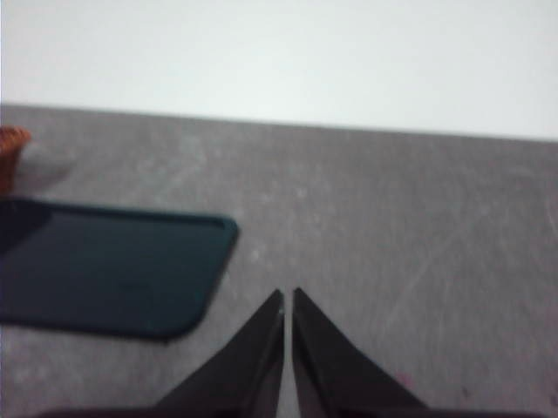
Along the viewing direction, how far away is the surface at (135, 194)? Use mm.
459

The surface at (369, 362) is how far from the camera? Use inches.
3.1

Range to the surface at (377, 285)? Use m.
0.333

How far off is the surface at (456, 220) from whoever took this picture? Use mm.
432

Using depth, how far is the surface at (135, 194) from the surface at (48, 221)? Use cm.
9.3

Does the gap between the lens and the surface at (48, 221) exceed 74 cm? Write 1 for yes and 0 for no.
0

